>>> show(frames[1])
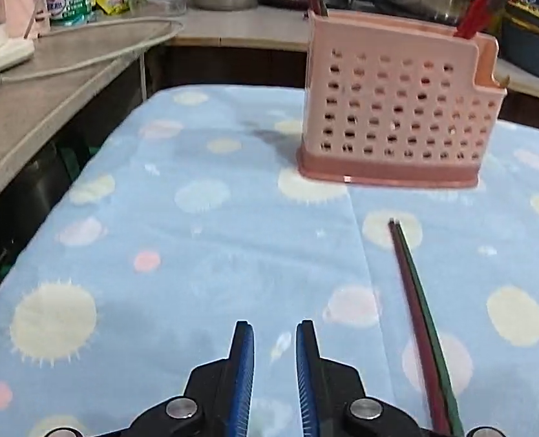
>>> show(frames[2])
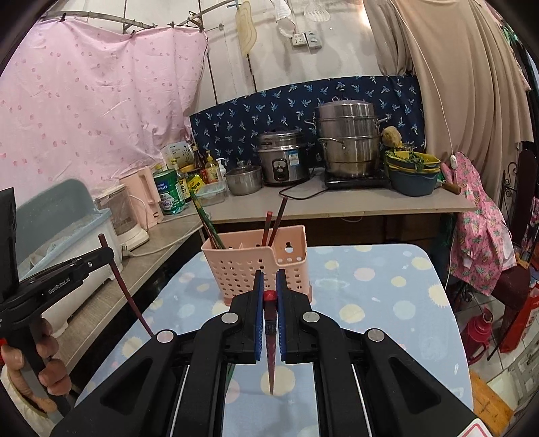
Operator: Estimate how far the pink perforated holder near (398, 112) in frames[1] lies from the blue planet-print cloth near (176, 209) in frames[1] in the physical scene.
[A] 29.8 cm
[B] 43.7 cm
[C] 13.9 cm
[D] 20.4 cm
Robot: [D]
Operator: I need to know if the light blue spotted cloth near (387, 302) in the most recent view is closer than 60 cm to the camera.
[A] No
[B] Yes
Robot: [B]
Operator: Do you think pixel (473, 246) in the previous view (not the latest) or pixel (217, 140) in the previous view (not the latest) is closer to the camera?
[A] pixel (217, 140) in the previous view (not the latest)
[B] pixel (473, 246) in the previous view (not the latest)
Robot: [B]
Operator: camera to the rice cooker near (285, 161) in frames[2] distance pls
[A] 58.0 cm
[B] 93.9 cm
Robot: [B]
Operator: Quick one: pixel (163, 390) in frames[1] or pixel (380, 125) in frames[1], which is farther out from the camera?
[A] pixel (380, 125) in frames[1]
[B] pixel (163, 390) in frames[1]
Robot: [A]
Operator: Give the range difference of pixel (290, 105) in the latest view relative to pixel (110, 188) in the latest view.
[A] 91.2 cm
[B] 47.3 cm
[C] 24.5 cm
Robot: [B]
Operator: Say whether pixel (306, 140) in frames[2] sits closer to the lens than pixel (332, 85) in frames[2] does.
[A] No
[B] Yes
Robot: [A]
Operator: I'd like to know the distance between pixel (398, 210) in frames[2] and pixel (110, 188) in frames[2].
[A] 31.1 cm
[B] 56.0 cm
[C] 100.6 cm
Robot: [C]
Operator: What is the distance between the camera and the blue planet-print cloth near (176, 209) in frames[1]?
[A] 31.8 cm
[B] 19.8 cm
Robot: [A]
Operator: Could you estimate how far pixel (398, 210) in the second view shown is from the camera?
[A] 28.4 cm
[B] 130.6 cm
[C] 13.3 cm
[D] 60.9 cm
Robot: [D]
